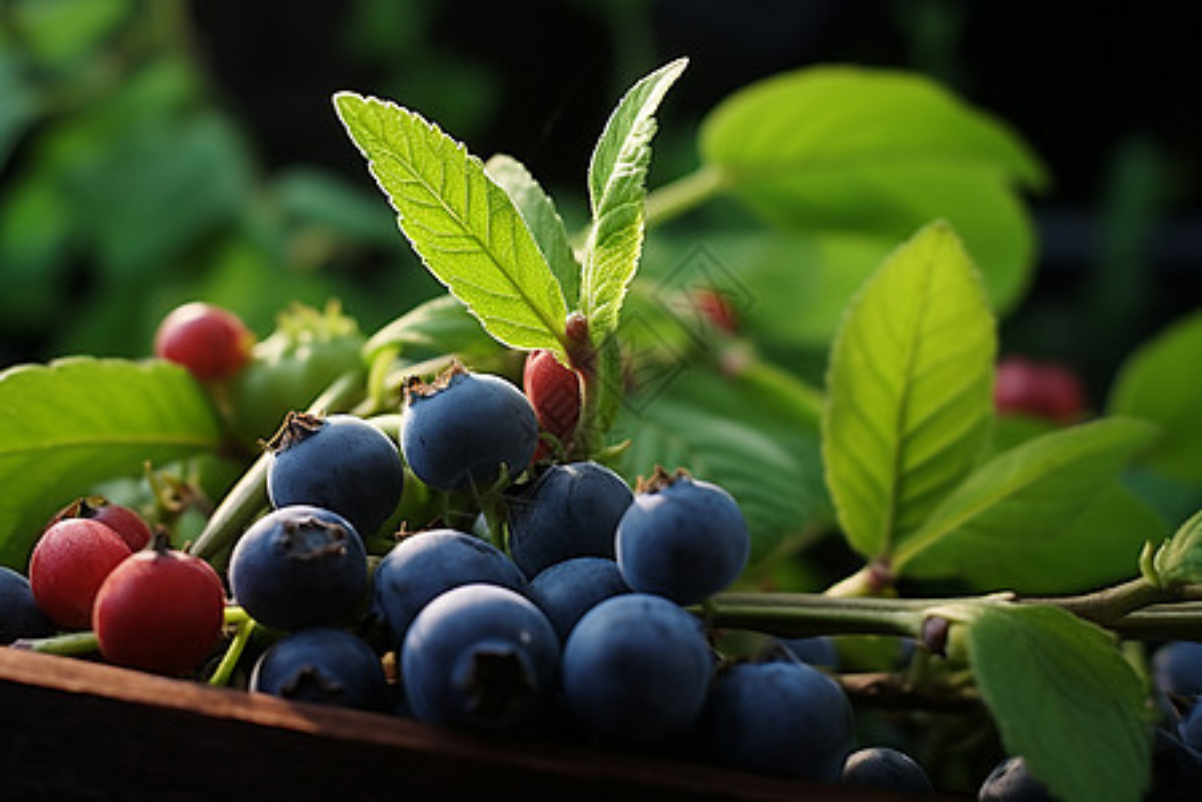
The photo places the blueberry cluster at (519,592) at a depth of 202 mm.
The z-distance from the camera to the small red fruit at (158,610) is 200 mm.
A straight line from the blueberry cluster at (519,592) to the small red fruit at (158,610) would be 33 mm long.
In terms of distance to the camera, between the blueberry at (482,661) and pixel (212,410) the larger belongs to pixel (212,410).
